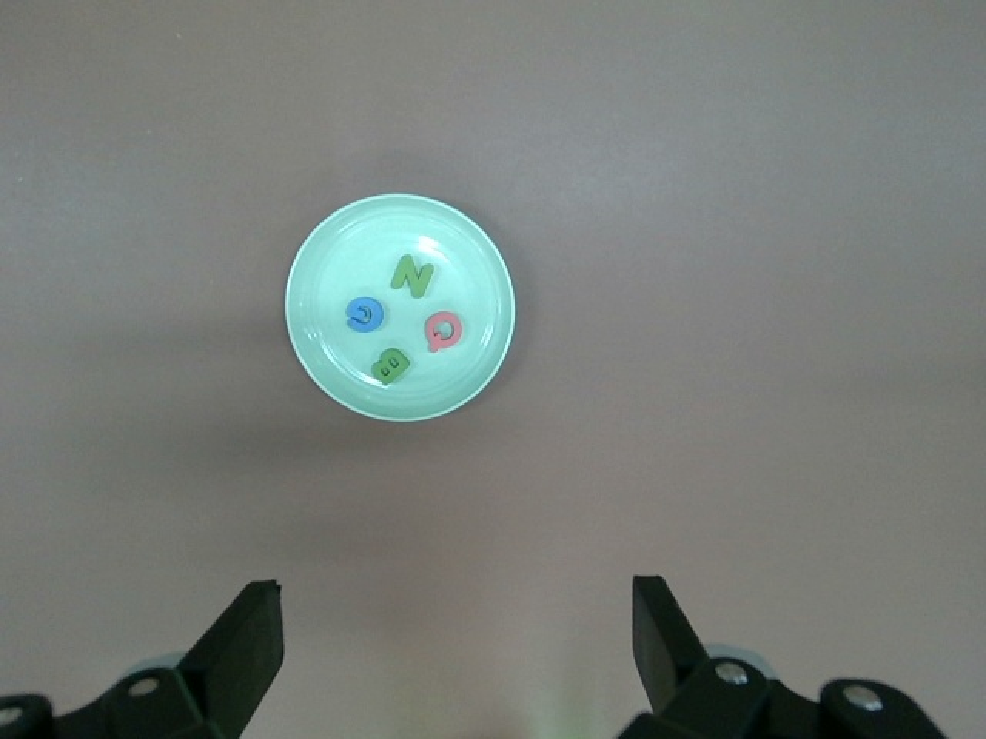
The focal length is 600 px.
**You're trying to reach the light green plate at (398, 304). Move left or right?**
left

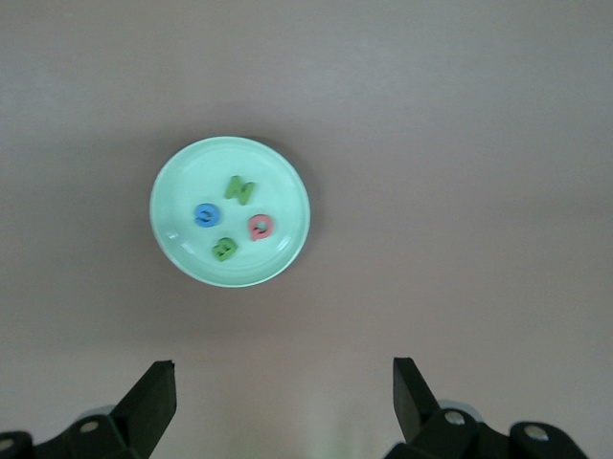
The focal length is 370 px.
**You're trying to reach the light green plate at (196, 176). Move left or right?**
left

